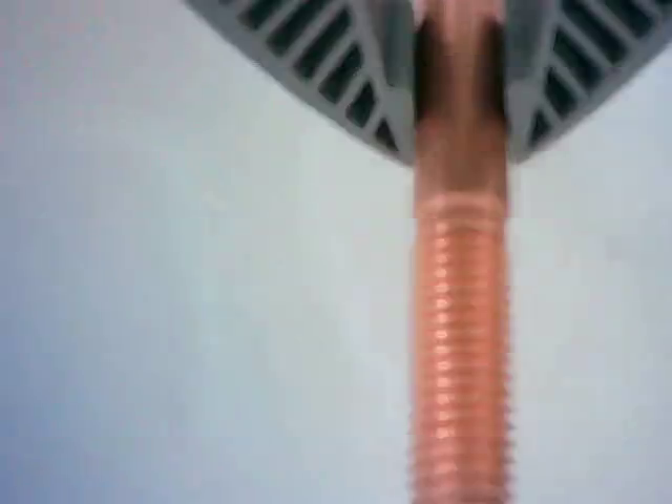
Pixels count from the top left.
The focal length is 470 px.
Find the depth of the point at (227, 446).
Approximately 18.7 cm.
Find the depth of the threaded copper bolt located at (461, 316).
Approximately 7.7 cm.
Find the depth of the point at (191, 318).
Approximately 16.0 cm.
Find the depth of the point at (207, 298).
Approximately 15.6 cm.
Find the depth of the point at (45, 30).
Approximately 11.9 cm.
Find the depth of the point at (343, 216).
Approximately 14.1 cm.
